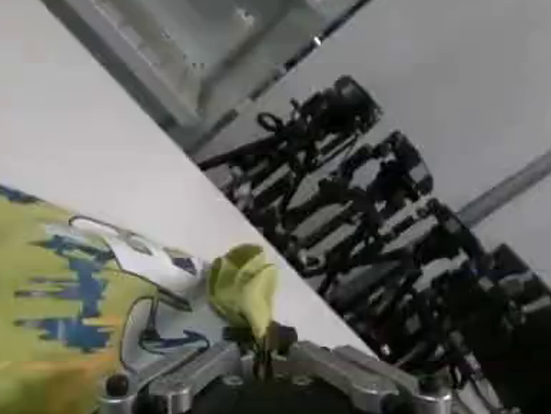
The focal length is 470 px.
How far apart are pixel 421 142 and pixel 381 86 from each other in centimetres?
27.6

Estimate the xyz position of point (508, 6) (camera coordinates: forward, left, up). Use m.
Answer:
(1.616, -0.749, 0.648)

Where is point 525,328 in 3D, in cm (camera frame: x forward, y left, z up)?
(168.8, -85.1, -41.8)

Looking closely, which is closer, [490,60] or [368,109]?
[368,109]

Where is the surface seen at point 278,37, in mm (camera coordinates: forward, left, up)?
(1092, -3, 385)

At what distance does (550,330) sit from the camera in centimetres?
162.1

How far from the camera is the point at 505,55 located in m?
1.691

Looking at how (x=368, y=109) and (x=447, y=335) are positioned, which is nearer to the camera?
(x=368, y=109)

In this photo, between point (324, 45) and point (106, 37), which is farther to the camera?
point (324, 45)

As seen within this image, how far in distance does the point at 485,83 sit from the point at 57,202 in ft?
5.682

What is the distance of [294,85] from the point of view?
1.571 m

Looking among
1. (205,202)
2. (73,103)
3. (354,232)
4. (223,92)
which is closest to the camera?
(73,103)

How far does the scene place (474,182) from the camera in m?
1.909

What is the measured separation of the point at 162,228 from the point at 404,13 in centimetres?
142.8

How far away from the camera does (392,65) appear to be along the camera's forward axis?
1636 millimetres

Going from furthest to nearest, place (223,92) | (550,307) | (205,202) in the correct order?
(550,307)
(223,92)
(205,202)

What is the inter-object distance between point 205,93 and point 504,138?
3.989 feet

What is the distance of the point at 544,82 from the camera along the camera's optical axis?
5.773 feet

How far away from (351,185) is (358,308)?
0.374 m

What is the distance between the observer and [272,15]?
1.294 metres

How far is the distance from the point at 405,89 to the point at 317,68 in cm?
33.1

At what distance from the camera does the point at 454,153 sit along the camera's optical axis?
1.835 metres

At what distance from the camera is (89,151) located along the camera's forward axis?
36.6cm
